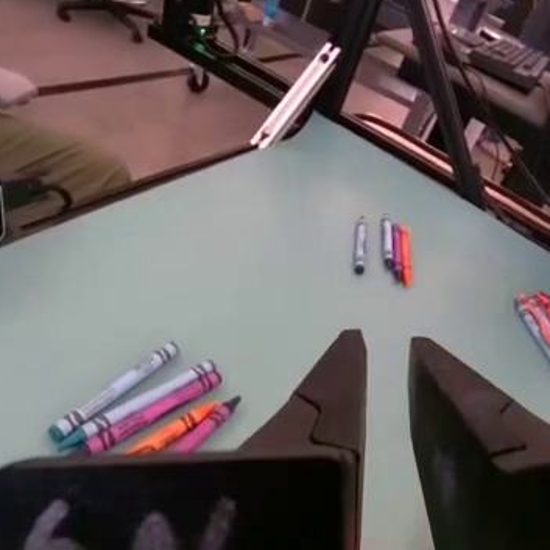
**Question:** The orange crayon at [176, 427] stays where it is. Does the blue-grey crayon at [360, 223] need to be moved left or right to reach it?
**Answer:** left

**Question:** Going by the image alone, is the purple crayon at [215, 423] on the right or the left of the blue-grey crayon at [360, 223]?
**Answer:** left

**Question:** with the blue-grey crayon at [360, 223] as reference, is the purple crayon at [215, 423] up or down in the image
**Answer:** down

